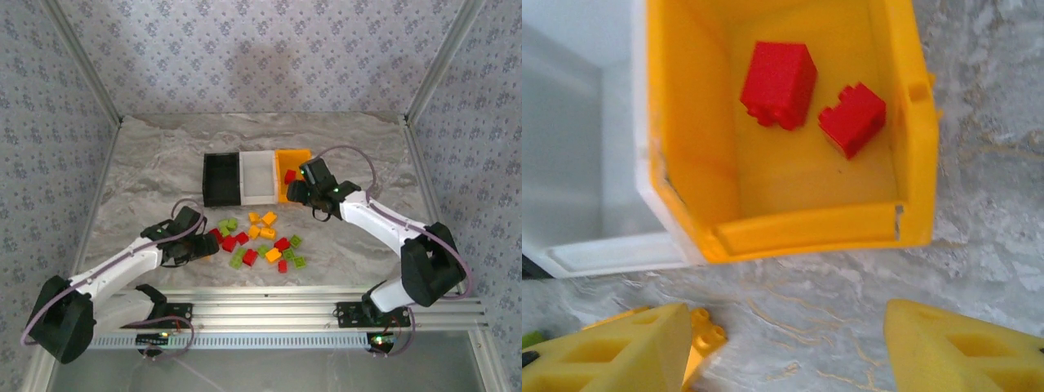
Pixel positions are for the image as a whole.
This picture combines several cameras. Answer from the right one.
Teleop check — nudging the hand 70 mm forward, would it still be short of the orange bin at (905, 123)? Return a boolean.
false
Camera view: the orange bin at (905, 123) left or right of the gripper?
right
